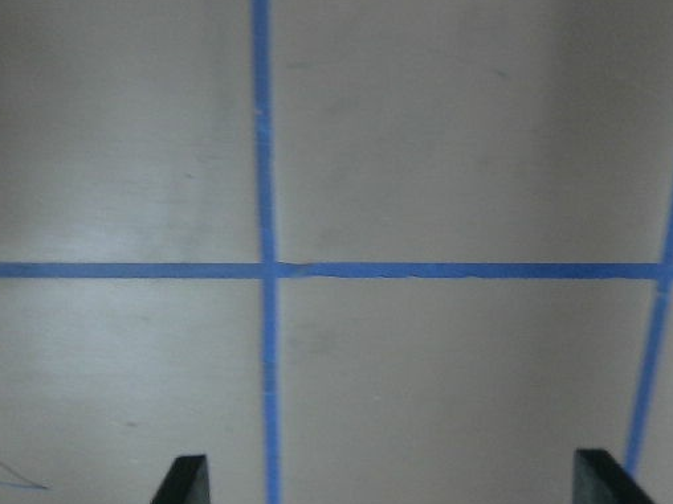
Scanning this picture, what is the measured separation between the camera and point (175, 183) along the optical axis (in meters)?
0.36

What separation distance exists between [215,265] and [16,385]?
0.16 meters

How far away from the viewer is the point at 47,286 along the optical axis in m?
0.39

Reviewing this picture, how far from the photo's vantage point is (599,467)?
5.26 inches

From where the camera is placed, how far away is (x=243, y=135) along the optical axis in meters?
0.35

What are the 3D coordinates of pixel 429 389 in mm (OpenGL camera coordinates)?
(61, -90, -401)

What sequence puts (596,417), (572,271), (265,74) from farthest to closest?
1. (596,417)
2. (572,271)
3. (265,74)

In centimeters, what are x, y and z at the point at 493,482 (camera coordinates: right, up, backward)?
(10.8, -15.8, -42.3)

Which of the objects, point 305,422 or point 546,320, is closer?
point 546,320

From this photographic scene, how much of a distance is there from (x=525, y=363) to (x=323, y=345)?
0.424ft

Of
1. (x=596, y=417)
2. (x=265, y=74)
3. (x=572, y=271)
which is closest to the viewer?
(x=265, y=74)

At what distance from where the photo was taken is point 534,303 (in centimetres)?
38.1

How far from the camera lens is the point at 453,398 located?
404 millimetres

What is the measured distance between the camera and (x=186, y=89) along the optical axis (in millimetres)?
345

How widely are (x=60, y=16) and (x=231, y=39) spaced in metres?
0.09

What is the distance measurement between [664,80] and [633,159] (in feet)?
0.15

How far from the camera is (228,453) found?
42.1 centimetres

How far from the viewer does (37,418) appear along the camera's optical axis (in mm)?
416

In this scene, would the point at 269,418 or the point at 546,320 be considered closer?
the point at 546,320

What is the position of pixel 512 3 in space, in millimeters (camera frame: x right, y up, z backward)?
(94, 133, -327)

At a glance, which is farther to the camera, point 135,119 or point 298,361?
point 298,361

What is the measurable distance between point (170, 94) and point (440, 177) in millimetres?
161

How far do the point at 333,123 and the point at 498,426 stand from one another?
0.23 meters
